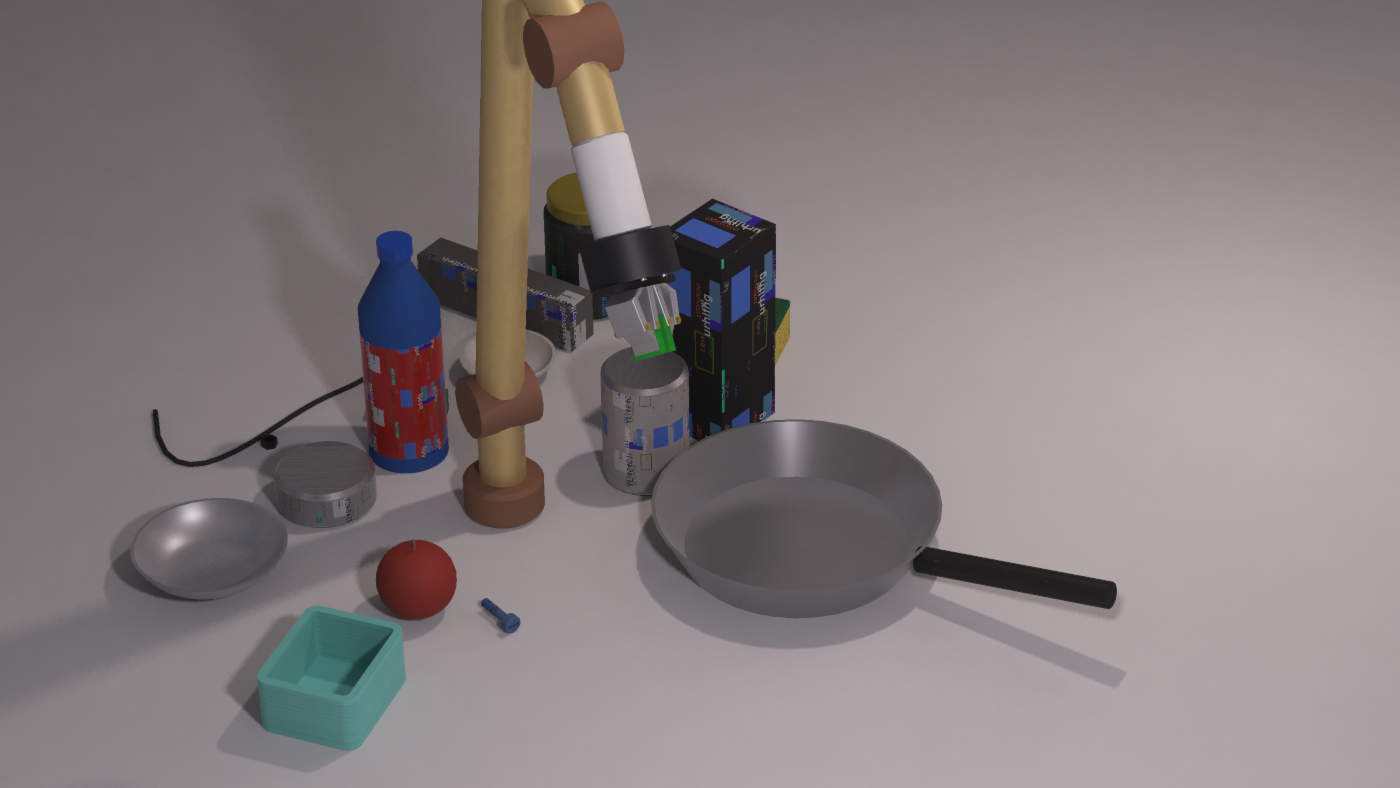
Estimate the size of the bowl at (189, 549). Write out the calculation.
Actual span ≈ 12.6 cm
Edges: (131, 549), (285, 549)
Apparent span = 285 - 131 = 154 px
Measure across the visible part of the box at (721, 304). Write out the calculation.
Actual span ≈ 19.7 cm
Edges: (721, 202), (721, 430)
Apparent span = 430 - 202 = 228 px
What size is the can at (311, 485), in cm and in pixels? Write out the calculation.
Actual span ≈ 8.4 cm
Edges: (275, 489), (375, 479)
Apparent span = sqrt((375 - 275)^2 + (489 - 479)^2) = 100 px
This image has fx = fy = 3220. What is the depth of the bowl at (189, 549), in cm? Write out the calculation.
Depth = focal length * actual span / apparent span = 3220 * 12.6 / 154 = 263.5 cm
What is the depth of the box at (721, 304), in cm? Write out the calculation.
Depth = focal length * actual span / apparent span = 3220 * 19.7 / 228 = 278.2 cm
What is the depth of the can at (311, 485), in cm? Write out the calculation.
Depth = focal length * actual span / apparent span = 3220 * 8.4 / 100 = 270.5 cm
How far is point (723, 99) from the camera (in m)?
3.305
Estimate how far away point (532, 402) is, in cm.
265.3
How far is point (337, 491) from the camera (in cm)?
269.1
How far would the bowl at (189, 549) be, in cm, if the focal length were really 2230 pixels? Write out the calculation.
Depth = focal length * actual span / apparent span = 2230 * 12.6 / 154 = 182.5 cm
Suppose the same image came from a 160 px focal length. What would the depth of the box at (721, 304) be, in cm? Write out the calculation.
Depth = focal length * actual span / apparent span = 160 * 19.7 / 228 = 13.8 cm
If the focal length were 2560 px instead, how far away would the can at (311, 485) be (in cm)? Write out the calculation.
Depth = focal length * actual span / apparent span = 2560 * 8.4 / 100 = 215.0 cm
